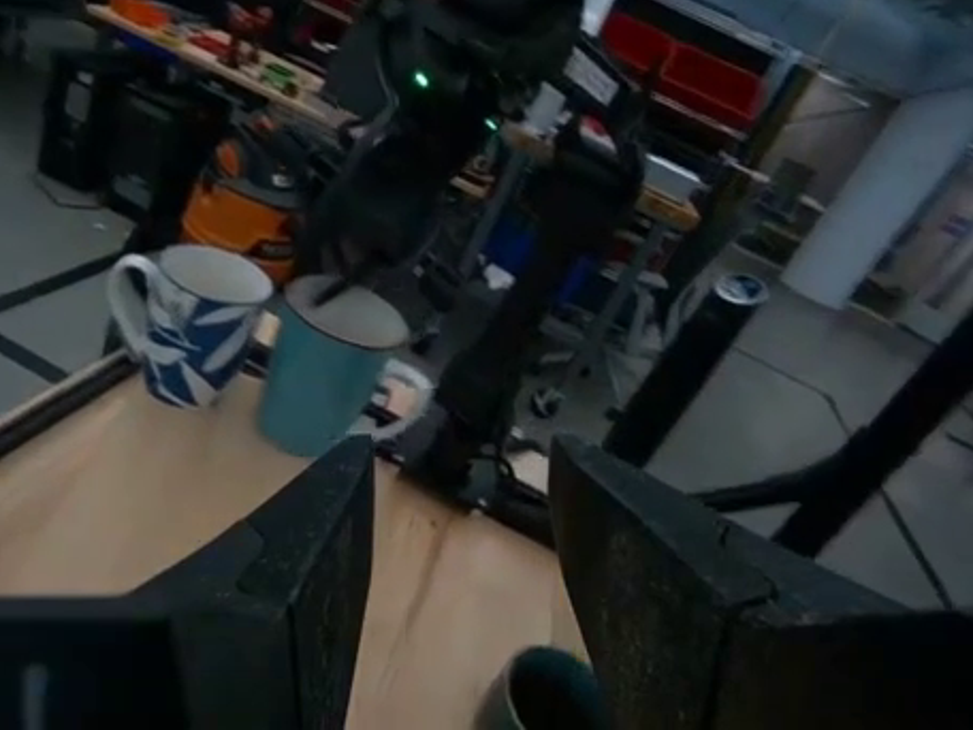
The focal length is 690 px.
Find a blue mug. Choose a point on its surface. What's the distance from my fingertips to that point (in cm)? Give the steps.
Where the fingertips would meet: pixel (473, 473), depth ≈ 11.0 cm
Blue mug: pixel (184, 327), depth ≈ 48.7 cm
Ahead = object depth - fingertip depth = 48.7 - 11.0 = 37.7 cm
Right of the fingertips ≈ -16.9 cm
Down from the fingertips ≈ -3.6 cm
Distance = sqrt(ahead^2 + right^2 + down^2) = sqrt(37.7^2 + (-16.9)^2 + (-3.6)^2) = 41.5 cm
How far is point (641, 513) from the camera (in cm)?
7.7
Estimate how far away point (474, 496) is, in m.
0.794
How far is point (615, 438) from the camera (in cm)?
203.9
